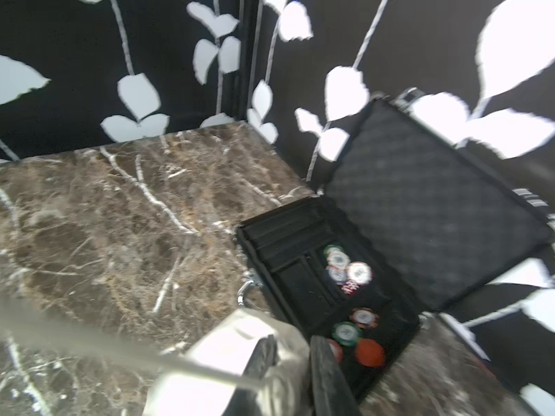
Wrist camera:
depth from camera for the surface at (309, 313)
Answer in centimeters. Just the number.
36
Any idea how far the surface at (473, 297) is from the surface at (48, 157) (centimeters)? Just the number.
80
Depth reading at the surface at (48, 157) (centimeters)? Just the number.
45
Say the depth of the surface at (459, 322). Answer in centimeters. Just the number.
42
Need depth of the surface at (455, 157) from the camera. Answer in centimeters. Just the number.
31
